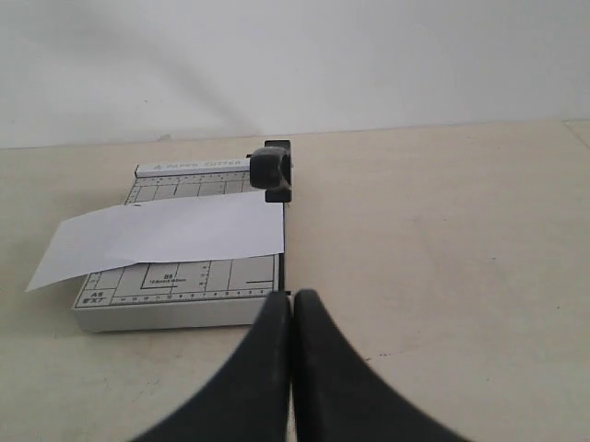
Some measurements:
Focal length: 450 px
Pick the farther one: the spot at pixel 76,362 or the spot at pixel 28,271.
1: the spot at pixel 28,271 2: the spot at pixel 76,362
Answer:
1
Pick the farther one: the spot at pixel 220,199 or the spot at pixel 137,28.
1: the spot at pixel 220,199 2: the spot at pixel 137,28
Answer:
2
Pick the farther one: the spot at pixel 31,209 or the spot at pixel 342,131.
1: the spot at pixel 31,209 2: the spot at pixel 342,131
Answer:
2
From this vantage point, how far off is the spot at pixel 540,100?
1: 1209 millimeters 2: 2227 millimeters 3: 4103 millimeters 4: 656 millimeters
Answer:
4
Any idea how far the spot at pixel 76,362 is from the spot at pixel 31,209?
1: 275 millimeters 2: 483 millimeters 3: 848 millimeters 4: 157 millimeters
Answer:
1
